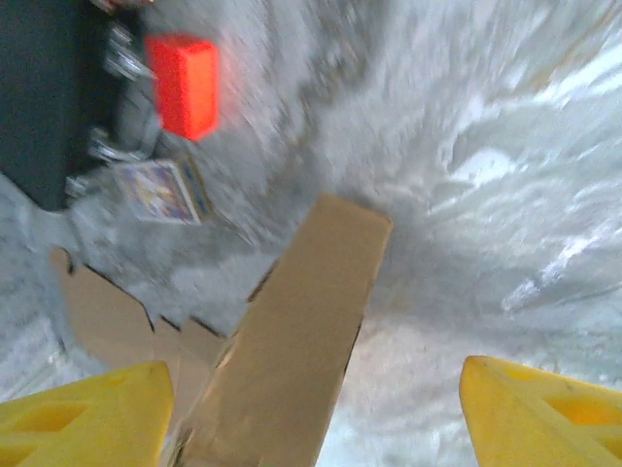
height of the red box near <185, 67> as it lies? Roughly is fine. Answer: 30 mm
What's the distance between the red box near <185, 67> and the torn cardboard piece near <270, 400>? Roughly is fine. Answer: 198 mm
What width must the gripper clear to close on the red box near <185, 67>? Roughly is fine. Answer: 40 mm
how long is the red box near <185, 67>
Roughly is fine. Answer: 65 mm
